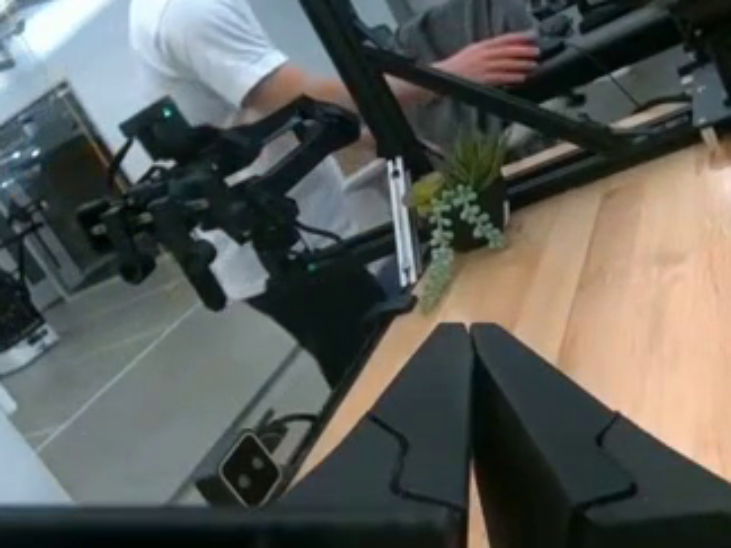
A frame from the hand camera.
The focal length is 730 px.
### For this image, is the white shirt at x=199, y=41 less than 0.6 m away from the camera? Yes or no?
No

### What is the distance between the camera and the surface at x=118, y=307? No need to be exact.
Roughly 5.3 m

### In this picture, how far from the camera is the surface at x=37, y=204? No need to be exact.
Roughly 5.1 m

### Depth check: which is nearer the camera, the surface at x=524, y=215 or the surface at x=104, y=461?
The surface at x=524, y=215

### Report the depth value at the surface at x=12, y=14. No need to be exact.
Roughly 4.8 m

### What is the Euclidean distance between the white shirt at x=199, y=41 and the surface at x=524, y=215? No need to be exact.
Roughly 0.6 m

### Which lies at a shorter distance from the camera: the surface at x=689, y=540 or the surface at x=468, y=219?
The surface at x=689, y=540

